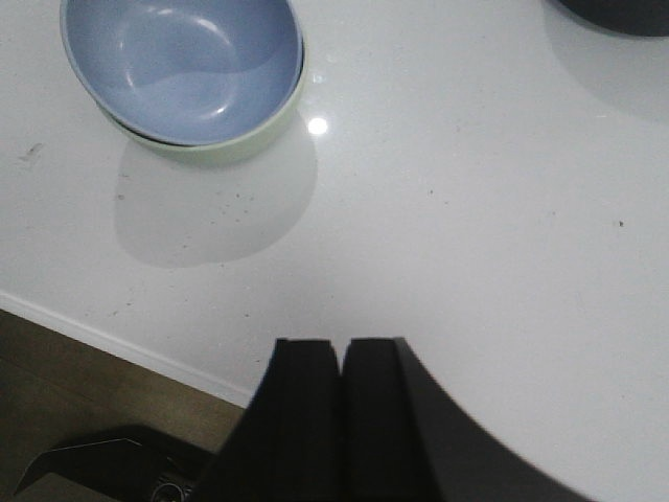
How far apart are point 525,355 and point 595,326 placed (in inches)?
1.88

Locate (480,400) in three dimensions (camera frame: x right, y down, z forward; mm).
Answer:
(87, 94, 302)

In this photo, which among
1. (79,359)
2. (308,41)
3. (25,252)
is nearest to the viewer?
(25,252)

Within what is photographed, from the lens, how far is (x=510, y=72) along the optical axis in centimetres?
38.2

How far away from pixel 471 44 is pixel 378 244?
177 millimetres

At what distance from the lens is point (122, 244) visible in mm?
336

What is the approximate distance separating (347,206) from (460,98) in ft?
0.388

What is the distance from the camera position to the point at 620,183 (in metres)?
0.350

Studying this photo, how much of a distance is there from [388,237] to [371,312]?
0.166 feet

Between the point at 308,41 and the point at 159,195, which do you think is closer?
the point at 159,195

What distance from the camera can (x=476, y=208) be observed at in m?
0.344

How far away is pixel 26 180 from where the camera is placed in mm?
352

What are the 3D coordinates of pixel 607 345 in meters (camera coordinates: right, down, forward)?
(0.167, 0.064, 0.312)

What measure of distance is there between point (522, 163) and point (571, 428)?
17.0 centimetres

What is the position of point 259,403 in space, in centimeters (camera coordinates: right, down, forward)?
(-1.3, 2.9, 9.1)

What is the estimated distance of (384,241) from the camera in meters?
0.336

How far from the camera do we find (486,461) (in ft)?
0.248

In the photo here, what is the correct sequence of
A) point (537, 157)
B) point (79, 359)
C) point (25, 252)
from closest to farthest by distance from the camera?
point (25, 252) < point (537, 157) < point (79, 359)

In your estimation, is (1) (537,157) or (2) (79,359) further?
(2) (79,359)

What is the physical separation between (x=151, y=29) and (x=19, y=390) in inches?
36.79

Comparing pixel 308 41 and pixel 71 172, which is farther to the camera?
pixel 308 41

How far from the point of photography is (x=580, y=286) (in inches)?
12.80

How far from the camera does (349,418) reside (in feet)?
0.297
